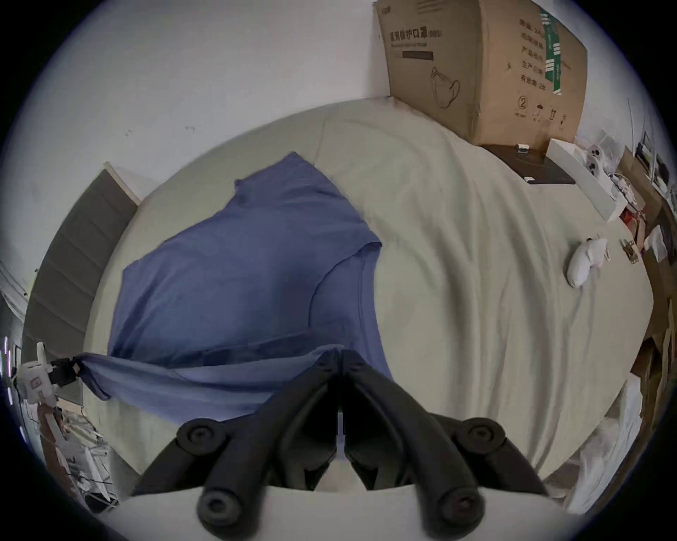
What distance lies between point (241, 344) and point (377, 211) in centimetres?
24.6

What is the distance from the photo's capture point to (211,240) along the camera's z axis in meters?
0.316

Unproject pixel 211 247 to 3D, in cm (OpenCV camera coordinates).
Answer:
(-22.4, -4.2, 30.7)

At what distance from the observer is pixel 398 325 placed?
0.597 ft

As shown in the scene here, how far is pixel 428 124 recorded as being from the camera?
16.22 inches

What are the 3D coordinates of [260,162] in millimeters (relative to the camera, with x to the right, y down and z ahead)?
(-201, -278, 442)

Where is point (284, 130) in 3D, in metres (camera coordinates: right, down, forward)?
(-0.185, -0.480, 0.560)

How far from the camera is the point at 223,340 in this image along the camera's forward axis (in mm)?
217

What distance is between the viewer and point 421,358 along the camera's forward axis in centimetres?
16.2

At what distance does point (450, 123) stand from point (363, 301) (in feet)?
1.800

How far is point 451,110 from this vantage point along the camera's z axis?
0.359m

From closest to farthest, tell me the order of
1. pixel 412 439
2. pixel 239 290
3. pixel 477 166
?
pixel 412 439, pixel 239 290, pixel 477 166

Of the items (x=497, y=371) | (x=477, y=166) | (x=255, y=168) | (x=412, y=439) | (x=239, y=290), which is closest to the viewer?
(x=412, y=439)

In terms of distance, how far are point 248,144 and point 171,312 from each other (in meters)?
0.608

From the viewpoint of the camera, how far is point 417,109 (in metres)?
0.501

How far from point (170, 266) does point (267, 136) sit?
0.535 m

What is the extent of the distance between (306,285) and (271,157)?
1.318 feet

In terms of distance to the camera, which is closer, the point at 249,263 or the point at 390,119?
the point at 249,263

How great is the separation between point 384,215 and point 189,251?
14.08 inches

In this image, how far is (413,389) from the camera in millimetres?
150

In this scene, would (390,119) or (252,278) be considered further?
(390,119)

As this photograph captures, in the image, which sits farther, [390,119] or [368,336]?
[390,119]

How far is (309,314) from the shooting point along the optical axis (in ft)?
0.683
